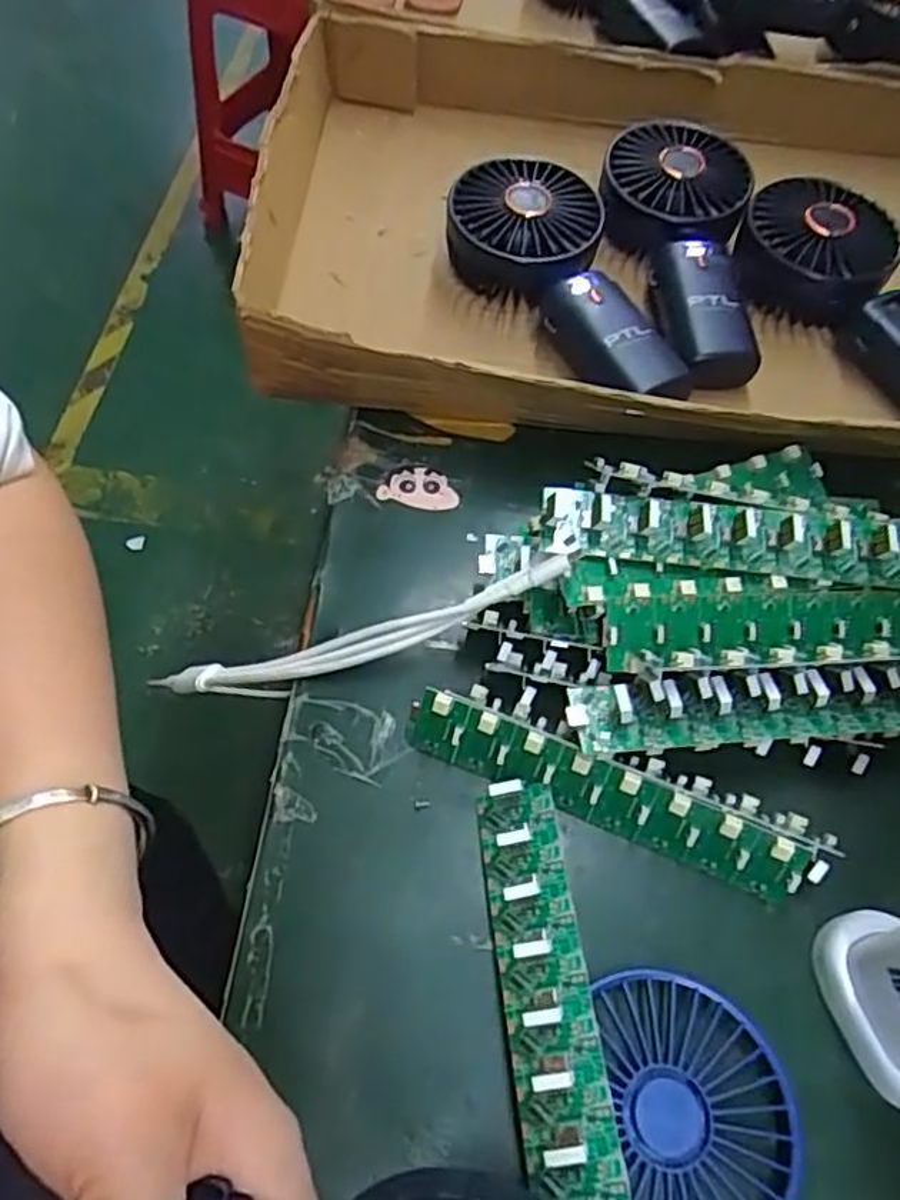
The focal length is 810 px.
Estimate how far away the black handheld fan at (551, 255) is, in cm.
45.7
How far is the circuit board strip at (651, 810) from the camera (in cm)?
31.6
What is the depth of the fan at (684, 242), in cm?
47.2
